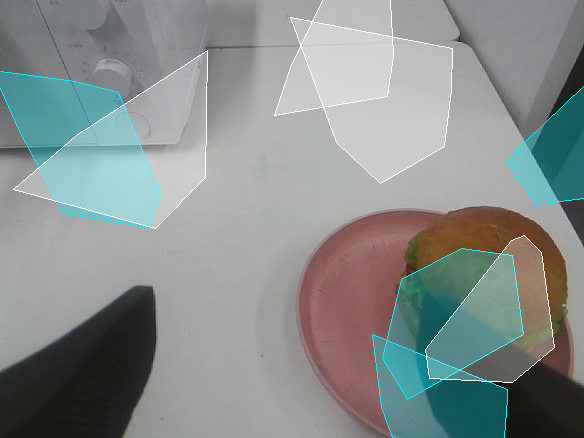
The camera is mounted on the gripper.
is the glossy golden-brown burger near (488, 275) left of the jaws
No
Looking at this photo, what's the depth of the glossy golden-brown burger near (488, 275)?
Around 299mm
